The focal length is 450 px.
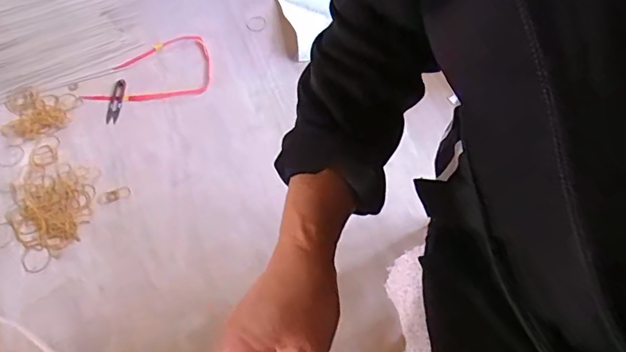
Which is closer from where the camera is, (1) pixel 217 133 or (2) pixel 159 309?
(2) pixel 159 309

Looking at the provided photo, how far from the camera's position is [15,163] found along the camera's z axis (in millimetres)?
804

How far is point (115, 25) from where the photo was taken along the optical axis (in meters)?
0.98

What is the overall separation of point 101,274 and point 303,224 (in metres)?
0.57

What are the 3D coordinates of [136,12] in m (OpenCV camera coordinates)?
(-0.418, -0.387, 1.008)

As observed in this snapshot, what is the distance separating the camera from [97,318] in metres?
0.67

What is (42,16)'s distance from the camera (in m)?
0.95

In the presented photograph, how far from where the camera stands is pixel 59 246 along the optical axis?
0.73m

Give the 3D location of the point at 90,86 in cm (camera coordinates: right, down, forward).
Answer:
(-46.8, -18.8, 90.5)

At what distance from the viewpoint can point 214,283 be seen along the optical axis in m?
0.71

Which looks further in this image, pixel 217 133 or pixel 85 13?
pixel 85 13

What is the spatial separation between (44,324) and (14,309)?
0.236 ft

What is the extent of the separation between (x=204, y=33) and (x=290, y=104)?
0.961ft

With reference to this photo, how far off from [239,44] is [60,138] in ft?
1.36

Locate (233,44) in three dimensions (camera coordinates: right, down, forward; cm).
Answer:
(-17.9, -29.6, 97.7)

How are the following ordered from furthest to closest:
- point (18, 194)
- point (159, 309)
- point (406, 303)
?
point (18, 194)
point (159, 309)
point (406, 303)

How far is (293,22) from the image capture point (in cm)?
102.7

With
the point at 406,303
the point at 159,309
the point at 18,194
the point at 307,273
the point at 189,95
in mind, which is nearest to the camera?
the point at 307,273

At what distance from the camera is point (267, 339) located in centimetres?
26.9

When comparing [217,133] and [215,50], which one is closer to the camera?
[217,133]

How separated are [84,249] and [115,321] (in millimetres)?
146

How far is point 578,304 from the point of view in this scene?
25.5 centimetres

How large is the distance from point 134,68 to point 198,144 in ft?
0.87
